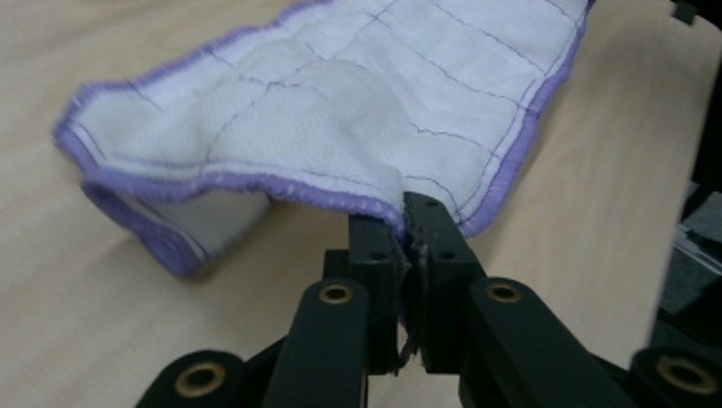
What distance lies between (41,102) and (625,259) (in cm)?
27.2

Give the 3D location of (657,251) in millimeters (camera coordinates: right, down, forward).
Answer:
(151, 24, 211)

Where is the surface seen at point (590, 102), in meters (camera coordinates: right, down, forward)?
(0.154, -0.068, 0.277)

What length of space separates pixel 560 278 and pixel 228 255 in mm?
142

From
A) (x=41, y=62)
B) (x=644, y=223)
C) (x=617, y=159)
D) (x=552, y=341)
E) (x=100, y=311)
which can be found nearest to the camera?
(x=552, y=341)

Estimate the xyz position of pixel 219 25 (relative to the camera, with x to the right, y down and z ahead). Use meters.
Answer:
(-0.078, -0.098, 0.226)

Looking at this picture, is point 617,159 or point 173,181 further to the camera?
point 617,159

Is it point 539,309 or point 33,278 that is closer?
point 539,309

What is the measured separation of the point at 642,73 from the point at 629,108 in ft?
0.196

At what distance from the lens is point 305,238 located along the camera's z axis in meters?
0.165

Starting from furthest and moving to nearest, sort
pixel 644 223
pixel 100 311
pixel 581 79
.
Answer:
pixel 581 79, pixel 644 223, pixel 100 311

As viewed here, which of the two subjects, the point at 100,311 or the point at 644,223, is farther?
the point at 644,223

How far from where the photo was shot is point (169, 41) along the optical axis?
21.0 cm

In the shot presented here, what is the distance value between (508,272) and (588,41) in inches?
9.82

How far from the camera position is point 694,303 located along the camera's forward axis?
1.375 ft

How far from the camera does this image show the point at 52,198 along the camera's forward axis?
0.486 ft

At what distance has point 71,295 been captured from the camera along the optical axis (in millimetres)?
132

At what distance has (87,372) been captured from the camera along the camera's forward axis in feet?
0.396

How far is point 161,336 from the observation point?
13.2cm

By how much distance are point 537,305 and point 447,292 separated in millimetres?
16

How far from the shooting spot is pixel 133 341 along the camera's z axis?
0.129 m

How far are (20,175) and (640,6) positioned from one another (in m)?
0.503

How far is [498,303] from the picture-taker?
0.067m
